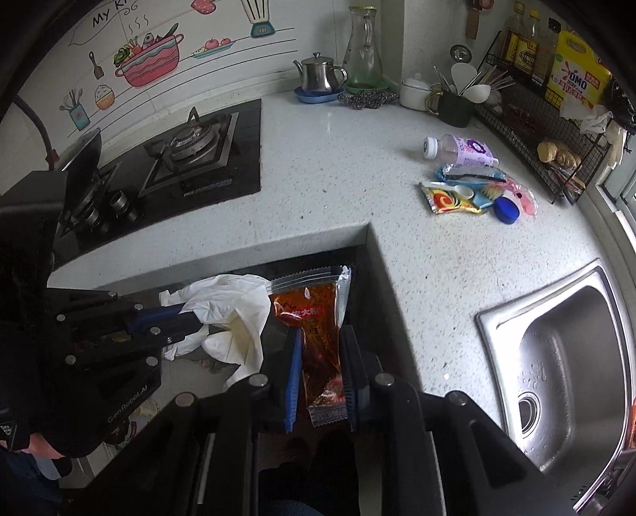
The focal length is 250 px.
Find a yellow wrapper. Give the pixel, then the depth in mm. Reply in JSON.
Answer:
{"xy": [448, 198], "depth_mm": 309}

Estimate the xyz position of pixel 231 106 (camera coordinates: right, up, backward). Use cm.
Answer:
(-24.2, 45.3, -53.4)

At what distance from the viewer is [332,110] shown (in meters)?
0.479

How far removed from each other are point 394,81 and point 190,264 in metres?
0.649

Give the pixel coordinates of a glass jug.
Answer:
[364, 47]

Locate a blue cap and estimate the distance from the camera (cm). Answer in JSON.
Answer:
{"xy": [505, 210], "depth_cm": 28.2}

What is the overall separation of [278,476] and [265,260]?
25.88 inches

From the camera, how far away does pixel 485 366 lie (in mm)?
201

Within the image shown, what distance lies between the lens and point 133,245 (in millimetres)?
324

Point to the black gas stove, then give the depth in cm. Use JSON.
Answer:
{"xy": [191, 150], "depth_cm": 39.5}

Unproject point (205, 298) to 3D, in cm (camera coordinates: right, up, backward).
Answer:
(-8.1, -2.1, -16.0)

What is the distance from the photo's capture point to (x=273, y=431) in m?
0.063

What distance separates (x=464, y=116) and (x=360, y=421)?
2.035 ft

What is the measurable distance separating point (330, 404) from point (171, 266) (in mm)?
295

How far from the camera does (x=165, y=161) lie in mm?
408

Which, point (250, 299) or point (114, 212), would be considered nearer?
point (250, 299)

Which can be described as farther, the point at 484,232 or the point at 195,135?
the point at 195,135

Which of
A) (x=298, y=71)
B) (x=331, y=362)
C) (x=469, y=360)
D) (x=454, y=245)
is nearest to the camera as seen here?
(x=331, y=362)

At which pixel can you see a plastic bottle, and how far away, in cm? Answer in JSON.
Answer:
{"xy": [460, 150], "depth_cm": 31.1}

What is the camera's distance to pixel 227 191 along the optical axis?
1.148ft

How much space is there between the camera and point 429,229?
0.295m

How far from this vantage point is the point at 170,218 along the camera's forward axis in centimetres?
34.2

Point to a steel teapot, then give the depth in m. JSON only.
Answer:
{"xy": [320, 73], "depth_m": 0.441}
